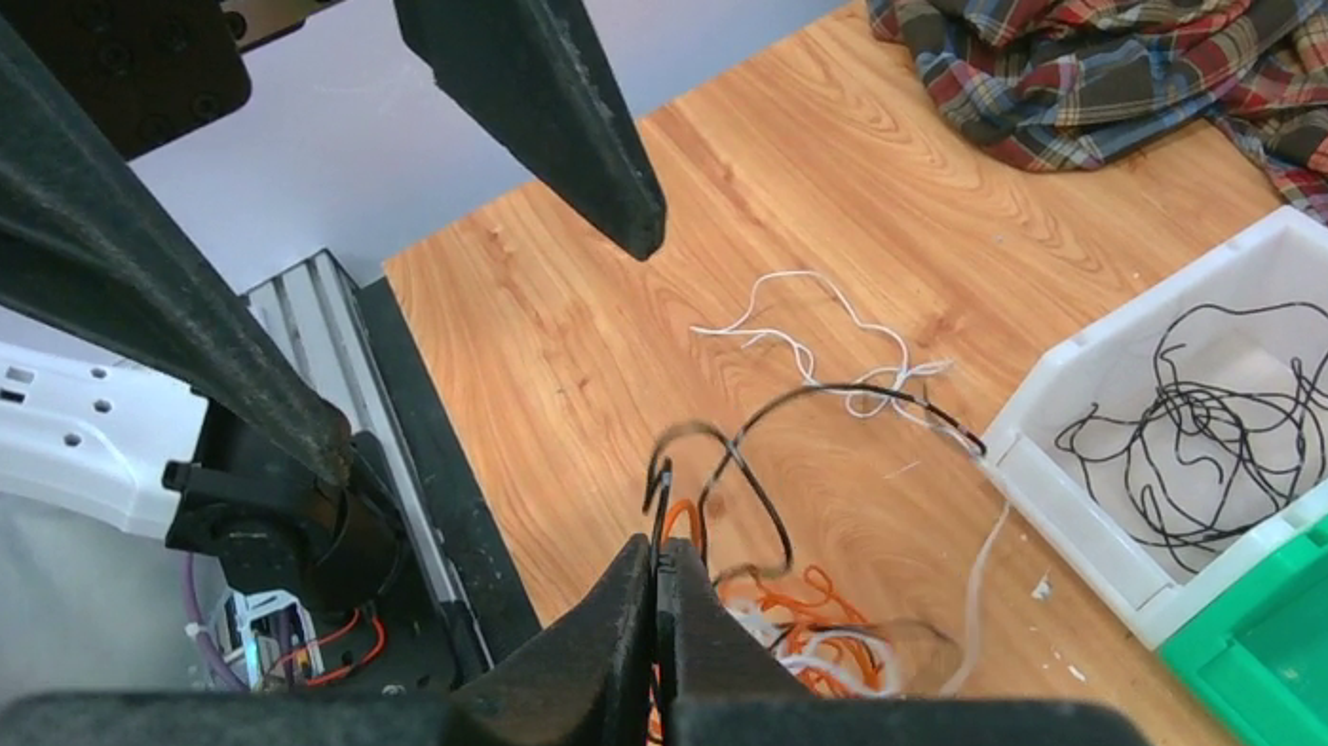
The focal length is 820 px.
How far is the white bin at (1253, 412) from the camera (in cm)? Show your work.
True size ≈ 12.3 cm
Edges: (1160, 283), (1326, 514)
Size in pixels = sqrt((1326 - 1160)^2 + (514 - 283)^2) = 284 px
Depth = focal length * true size / size in pixels = 820 * 12.3 / 284 = 35.5 cm
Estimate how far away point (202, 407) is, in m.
0.367
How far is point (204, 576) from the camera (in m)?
0.515
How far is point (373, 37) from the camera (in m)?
0.569
